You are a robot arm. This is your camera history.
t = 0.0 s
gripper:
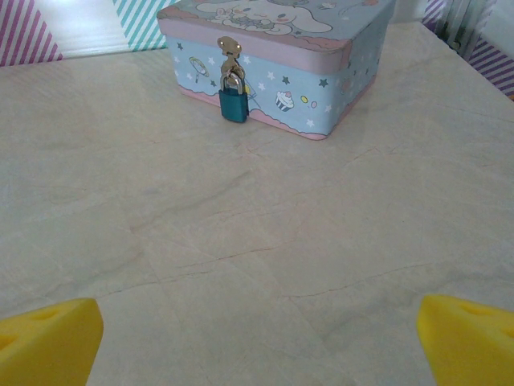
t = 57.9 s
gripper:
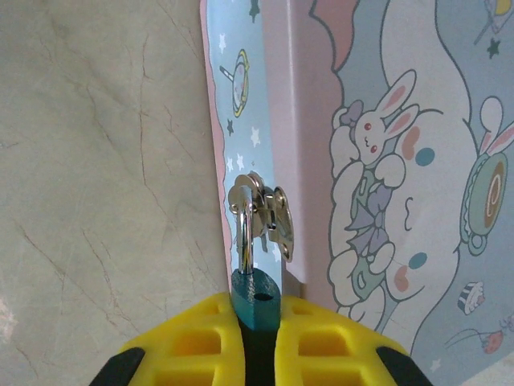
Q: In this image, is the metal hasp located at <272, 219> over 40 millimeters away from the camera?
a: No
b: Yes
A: b: Yes
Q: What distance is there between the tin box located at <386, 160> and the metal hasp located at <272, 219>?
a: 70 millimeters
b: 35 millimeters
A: b: 35 millimeters
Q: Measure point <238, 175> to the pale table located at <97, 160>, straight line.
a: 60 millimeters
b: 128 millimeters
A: a: 60 millimeters
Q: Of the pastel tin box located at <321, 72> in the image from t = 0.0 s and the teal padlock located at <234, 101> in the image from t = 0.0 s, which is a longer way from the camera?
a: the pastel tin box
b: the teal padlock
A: b: the teal padlock
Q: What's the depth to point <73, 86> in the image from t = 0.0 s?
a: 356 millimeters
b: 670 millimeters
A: a: 356 millimeters
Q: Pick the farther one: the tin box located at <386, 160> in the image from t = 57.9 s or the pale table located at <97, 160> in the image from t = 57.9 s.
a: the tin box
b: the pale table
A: b: the pale table
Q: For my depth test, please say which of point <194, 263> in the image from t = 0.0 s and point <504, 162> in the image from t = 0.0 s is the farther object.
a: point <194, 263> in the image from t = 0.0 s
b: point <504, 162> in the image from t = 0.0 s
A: b: point <504, 162> in the image from t = 0.0 s
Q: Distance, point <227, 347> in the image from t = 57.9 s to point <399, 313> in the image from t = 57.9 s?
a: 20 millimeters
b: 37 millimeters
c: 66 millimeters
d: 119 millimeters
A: c: 66 millimeters
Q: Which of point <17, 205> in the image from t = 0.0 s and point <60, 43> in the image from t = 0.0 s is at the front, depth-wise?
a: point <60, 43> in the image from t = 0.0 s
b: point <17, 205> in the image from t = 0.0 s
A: b: point <17, 205> in the image from t = 0.0 s
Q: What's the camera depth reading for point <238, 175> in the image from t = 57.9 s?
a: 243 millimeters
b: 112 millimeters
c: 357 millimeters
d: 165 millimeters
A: b: 112 millimeters
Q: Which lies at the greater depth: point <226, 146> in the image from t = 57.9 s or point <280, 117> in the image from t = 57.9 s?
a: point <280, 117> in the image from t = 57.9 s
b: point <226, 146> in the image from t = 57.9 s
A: b: point <226, 146> in the image from t = 57.9 s
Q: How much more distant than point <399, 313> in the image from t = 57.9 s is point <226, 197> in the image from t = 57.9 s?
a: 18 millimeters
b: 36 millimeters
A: b: 36 millimeters
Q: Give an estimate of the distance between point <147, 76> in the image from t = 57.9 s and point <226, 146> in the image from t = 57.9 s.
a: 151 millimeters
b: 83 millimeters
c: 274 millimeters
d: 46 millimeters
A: d: 46 millimeters
